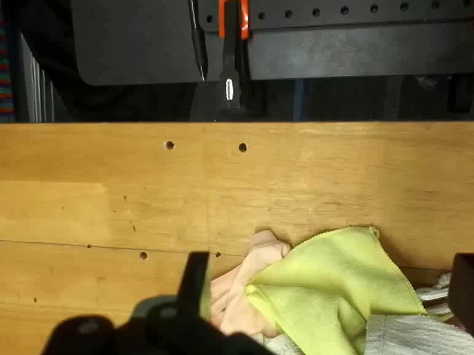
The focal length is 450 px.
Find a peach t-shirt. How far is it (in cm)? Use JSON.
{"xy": [239, 311], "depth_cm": 45.1}
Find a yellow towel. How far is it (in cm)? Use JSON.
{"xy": [338, 283], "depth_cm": 41.9}
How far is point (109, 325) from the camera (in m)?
0.109
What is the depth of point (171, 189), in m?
0.491
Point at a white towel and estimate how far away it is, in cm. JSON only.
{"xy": [417, 342], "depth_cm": 37.1}
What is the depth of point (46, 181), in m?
0.528
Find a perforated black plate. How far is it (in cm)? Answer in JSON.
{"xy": [362, 16], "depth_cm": 40.8}
